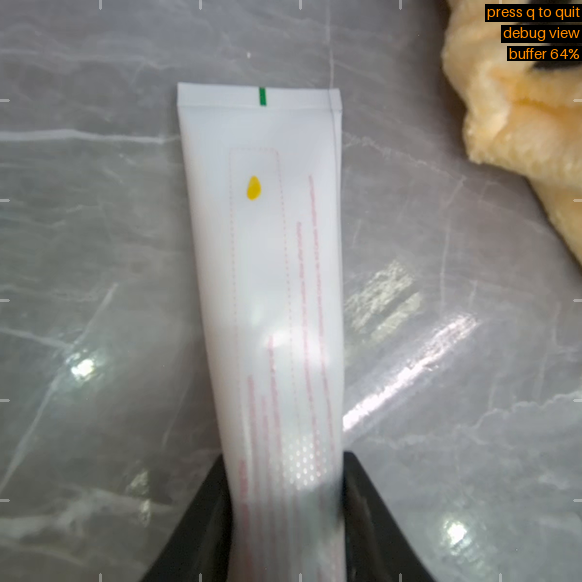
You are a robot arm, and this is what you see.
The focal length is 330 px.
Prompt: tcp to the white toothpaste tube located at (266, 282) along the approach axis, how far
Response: In the pointing direction, the distance still to close between the jaws and the white toothpaste tube located at (266, 282) is 21 millimeters.

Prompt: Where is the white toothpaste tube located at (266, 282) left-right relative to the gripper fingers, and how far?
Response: To line the gripper up with the white toothpaste tube located at (266, 282), it needs to move 7 millimeters to the left.

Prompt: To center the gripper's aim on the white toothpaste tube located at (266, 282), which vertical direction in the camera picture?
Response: In the camera picture, the jaws need to travel toward the white toothpaste tube located at (266, 282) by going up.

